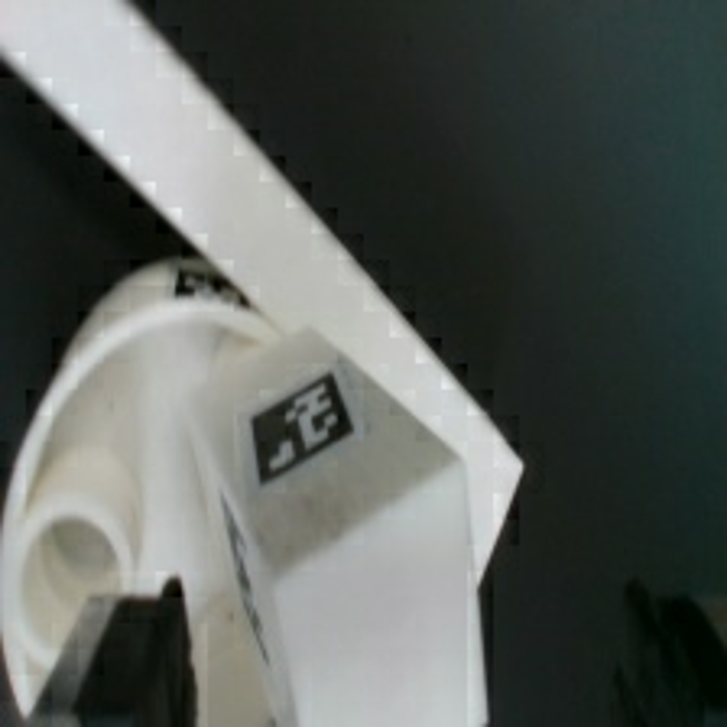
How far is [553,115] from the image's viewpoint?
19.0cm

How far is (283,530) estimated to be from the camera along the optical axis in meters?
0.091

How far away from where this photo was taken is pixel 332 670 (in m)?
0.090

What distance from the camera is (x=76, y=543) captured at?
0.168 metres

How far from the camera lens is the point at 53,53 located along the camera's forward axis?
4.72 inches

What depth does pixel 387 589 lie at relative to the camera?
9.0 cm

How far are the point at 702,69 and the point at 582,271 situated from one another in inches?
2.58

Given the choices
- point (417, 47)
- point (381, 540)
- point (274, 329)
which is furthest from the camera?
point (417, 47)

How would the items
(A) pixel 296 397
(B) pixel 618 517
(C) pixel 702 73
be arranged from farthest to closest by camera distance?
(B) pixel 618 517
(C) pixel 702 73
(A) pixel 296 397

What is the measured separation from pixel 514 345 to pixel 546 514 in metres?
0.048

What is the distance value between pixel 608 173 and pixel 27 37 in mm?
191

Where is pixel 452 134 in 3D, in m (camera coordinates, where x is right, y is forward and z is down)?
(0.030, 0.181, -0.044)

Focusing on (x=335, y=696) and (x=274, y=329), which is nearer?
(x=335, y=696)

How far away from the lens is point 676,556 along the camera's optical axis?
24.5cm

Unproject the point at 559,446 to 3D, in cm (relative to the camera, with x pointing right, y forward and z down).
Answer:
(8.0, 21.6, 2.1)

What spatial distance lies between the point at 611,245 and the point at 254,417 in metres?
0.154

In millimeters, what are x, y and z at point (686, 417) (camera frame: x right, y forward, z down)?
(143, 231, 15)

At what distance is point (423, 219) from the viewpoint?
18.3 cm

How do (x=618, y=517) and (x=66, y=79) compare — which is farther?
(x=618, y=517)

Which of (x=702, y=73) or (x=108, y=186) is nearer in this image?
(x=108, y=186)

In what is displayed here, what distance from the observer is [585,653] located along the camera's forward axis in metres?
0.239

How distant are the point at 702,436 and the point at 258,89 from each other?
213 millimetres

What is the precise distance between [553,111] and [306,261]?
4.07 inches
